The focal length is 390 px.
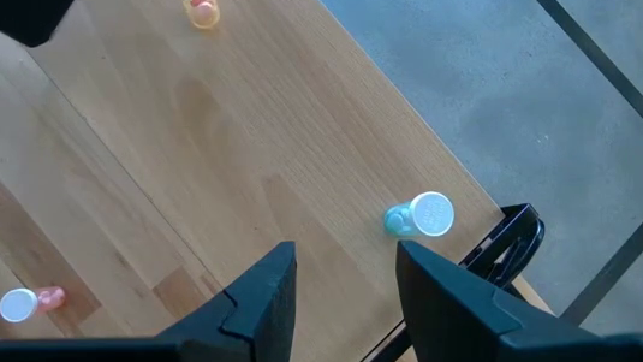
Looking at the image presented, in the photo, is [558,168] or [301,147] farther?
[558,168]

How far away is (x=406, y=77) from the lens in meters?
1.376

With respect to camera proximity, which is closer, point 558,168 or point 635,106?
point 558,168

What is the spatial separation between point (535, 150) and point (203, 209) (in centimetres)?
142.2

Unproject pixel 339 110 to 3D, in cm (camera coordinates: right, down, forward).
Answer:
(1.4, -5.4, 29.9)

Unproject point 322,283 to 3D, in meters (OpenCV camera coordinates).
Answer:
(0.001, 0.072, 0.275)

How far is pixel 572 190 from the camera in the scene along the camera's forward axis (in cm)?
140.0

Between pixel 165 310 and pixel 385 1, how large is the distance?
4.418 feet

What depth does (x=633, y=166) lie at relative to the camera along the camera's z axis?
146.2 cm

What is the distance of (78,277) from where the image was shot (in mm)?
383

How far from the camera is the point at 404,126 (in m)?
0.305

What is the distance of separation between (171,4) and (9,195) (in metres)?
0.267

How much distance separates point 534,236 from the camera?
397 mm

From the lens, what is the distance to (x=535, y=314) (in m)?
0.066

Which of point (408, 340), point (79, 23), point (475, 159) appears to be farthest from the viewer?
point (475, 159)

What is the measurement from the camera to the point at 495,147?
54.41 inches

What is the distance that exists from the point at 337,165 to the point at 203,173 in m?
0.096

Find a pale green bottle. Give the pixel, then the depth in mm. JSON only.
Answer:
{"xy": [418, 217], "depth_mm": 228}
